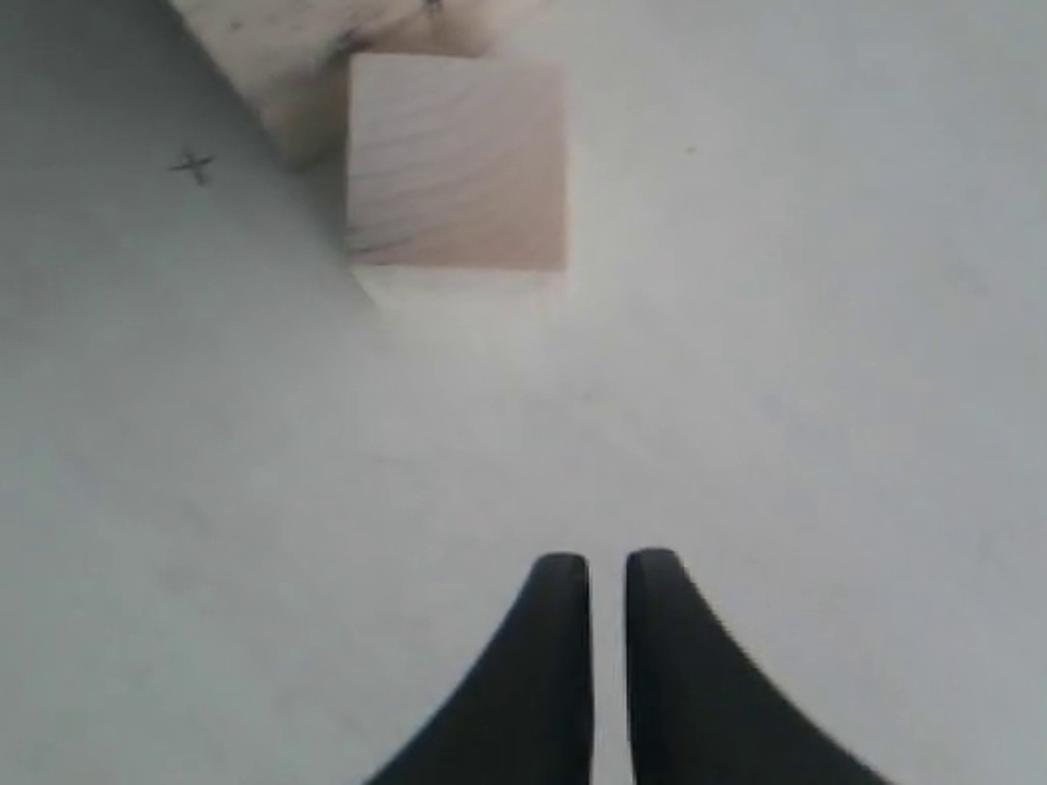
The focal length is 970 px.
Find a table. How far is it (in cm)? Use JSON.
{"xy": [913, 314], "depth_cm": 21.5}
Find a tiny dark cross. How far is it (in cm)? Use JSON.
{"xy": [195, 167], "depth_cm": 20.8}
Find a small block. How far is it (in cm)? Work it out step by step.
Location: (459, 159)
Endpoints: (348, 159), (566, 165)
Size in pixels = sqrt((566 - 348)^2 + (165 - 159)^2) = 218 px
True size: about 3.8 cm
Distance from the camera = focal length * true size / size in pixels = 970 * 3.8 / 218 = 16.9 cm
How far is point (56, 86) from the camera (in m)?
0.208
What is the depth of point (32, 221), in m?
0.205
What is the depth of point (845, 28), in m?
0.223
